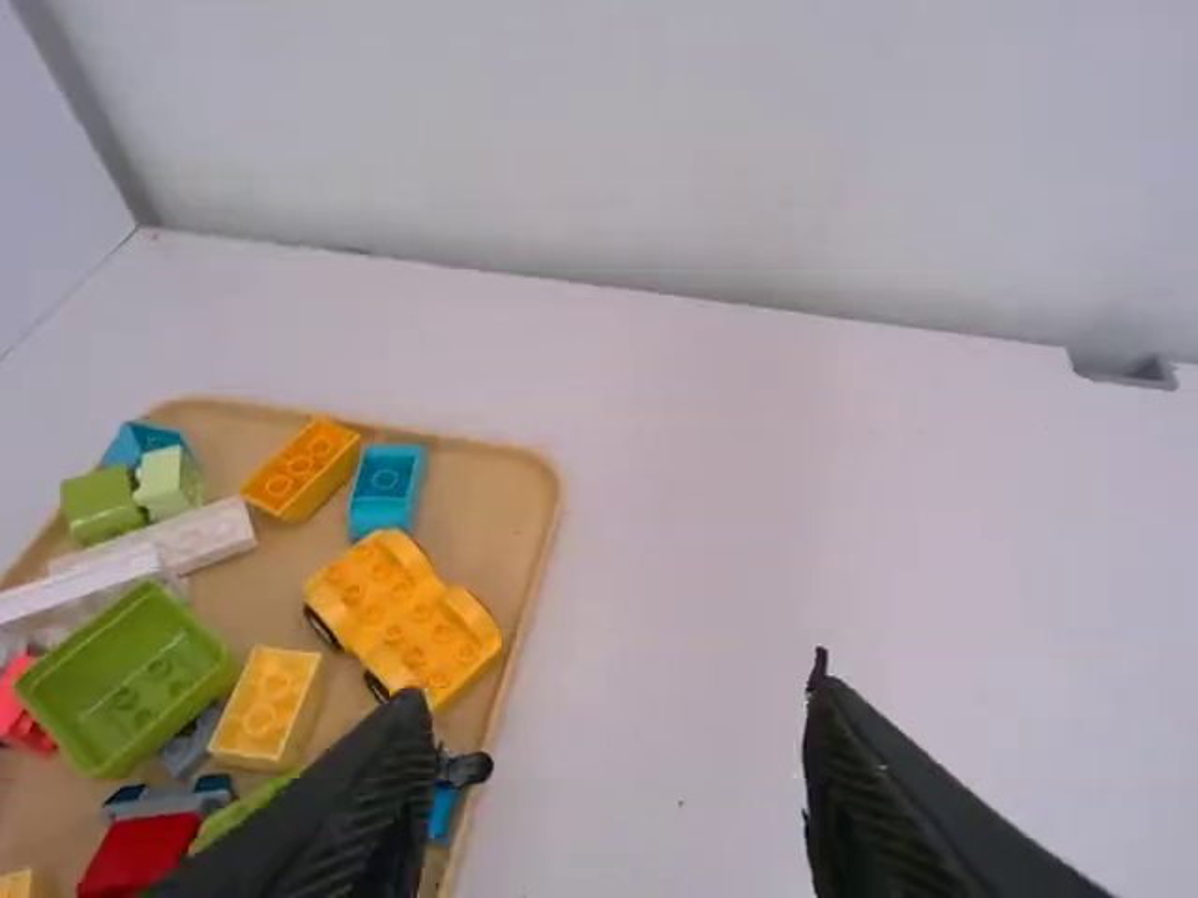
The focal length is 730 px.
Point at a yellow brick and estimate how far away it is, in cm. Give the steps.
Position in the image: (266, 709)
Opposite edges: (233, 693), (313, 728)
Span in pixels = sqrt((313 - 233)^2 + (728 - 693)^2) = 87 px
True span: about 3.8 cm
Depth = focal length * true span / span in pixels = 730 * 3.8 / 87 = 31.9 cm
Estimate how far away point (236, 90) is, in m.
0.52
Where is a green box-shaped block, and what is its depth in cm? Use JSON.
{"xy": [126, 681], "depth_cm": 32.3}
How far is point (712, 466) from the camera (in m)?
0.44
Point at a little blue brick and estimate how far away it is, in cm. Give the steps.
Position in the image: (386, 487)
Opposite edges: (352, 487), (419, 498)
Span in pixels = sqrt((419 - 352)^2 + (498 - 487)^2) = 68 px
True span: about 3.8 cm
Depth = focal length * true span / span in pixels = 730 * 3.8 / 68 = 40.8 cm
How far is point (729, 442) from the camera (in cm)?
45.2
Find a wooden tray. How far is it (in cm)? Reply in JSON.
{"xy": [508, 515], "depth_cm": 41.1}
